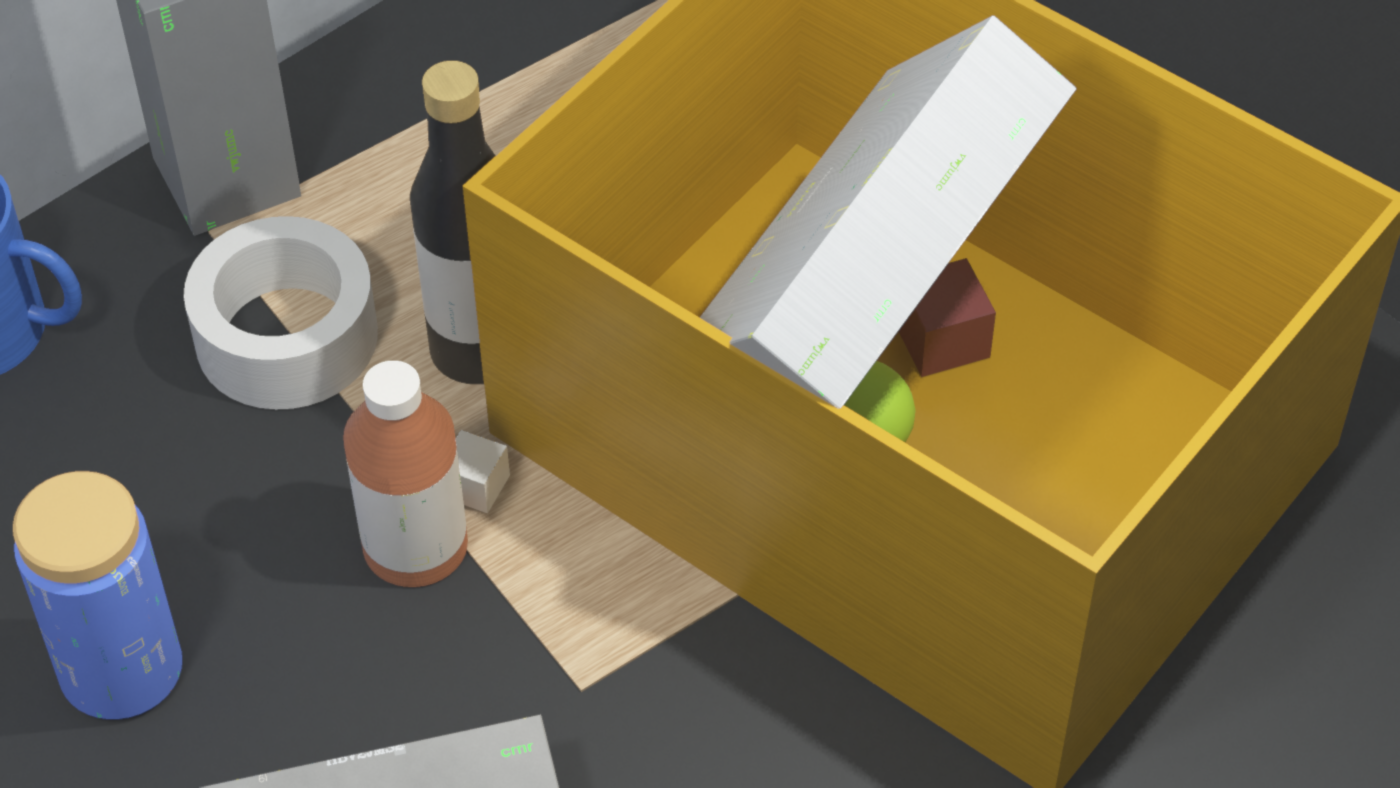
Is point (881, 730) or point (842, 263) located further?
point (881, 730)

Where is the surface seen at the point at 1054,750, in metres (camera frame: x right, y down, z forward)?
(0.186, 0.187, 1.494)

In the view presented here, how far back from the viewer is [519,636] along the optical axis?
159.7 centimetres

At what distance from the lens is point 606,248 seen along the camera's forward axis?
65.68 inches

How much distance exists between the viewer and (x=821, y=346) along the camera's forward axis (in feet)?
4.64

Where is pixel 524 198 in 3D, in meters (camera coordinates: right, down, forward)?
(-0.096, -0.107, 1.554)

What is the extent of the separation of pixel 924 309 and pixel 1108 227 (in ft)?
0.39

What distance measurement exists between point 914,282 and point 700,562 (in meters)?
0.26

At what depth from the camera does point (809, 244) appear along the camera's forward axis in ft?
4.73

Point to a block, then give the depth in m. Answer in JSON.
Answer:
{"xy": [950, 322], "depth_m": 1.669}

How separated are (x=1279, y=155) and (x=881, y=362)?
0.954 ft

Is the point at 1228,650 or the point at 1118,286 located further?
the point at 1118,286

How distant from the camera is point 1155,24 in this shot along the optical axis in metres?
3.11

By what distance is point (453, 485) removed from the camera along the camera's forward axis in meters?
1.57

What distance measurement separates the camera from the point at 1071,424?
1679 millimetres

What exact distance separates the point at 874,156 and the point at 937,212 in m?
0.05

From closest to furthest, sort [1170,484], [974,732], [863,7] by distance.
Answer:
[1170,484] < [974,732] < [863,7]

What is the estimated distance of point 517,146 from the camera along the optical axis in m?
1.52
